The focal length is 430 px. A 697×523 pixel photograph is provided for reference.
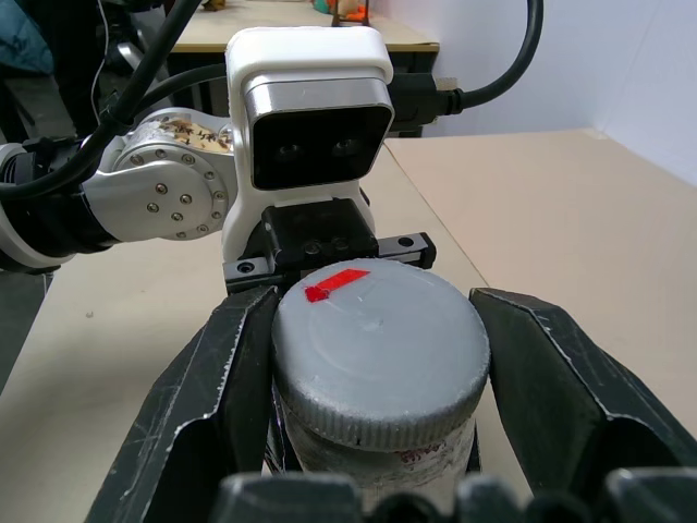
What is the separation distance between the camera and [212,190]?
214 mm

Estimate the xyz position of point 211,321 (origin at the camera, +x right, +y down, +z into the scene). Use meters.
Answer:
(-0.024, 0.011, 0.077)

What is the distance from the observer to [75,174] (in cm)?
16.4

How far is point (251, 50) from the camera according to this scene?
4.41 inches

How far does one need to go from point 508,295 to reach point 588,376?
0.102ft

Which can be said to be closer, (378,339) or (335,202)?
(378,339)

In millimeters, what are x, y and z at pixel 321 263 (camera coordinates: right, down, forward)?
(-7, 1, 144)

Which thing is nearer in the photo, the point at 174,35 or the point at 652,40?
the point at 174,35

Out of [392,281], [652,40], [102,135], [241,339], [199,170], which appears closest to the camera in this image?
[241,339]

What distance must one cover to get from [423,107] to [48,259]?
208mm

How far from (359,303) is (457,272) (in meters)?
0.35

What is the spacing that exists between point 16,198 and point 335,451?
179 mm

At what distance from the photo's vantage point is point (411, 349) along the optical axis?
8.8 centimetres

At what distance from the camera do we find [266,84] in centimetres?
11.2

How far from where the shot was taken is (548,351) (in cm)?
7.1

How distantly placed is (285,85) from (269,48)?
11 millimetres

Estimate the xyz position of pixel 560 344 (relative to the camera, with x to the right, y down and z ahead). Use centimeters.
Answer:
(3.5, 1.4, 6.9)

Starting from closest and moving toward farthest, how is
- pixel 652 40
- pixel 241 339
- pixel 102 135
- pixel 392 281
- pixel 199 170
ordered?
pixel 241 339 < pixel 392 281 < pixel 102 135 < pixel 199 170 < pixel 652 40

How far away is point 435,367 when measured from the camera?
0.08 metres

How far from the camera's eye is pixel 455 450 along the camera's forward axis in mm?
90

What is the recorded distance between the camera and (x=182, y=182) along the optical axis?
206mm

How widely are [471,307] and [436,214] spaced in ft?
1.42

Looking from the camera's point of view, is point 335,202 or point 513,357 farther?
point 335,202
